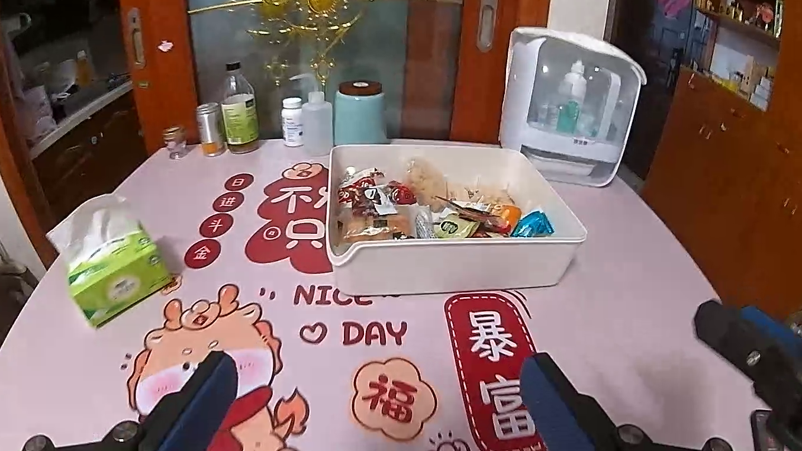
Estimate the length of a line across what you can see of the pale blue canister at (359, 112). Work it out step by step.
Physical size ≈ 10.0 cm
Opposite edges: (334, 113), (385, 111)
Apparent size = √((385 − 334)² + (113 − 111)²) = 51 px
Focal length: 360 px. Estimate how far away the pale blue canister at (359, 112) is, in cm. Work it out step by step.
Distance from the camera = focal length × physical size / apparent size = 360 × 10.0 / 51 = 70.6 cm
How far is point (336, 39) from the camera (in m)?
0.672
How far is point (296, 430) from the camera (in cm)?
29.7
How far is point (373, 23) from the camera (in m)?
0.656
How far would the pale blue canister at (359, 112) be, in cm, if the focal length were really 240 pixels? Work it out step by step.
Distance from the camera = focal length × physical size / apparent size = 240 × 10.0 / 51 = 47.1 cm
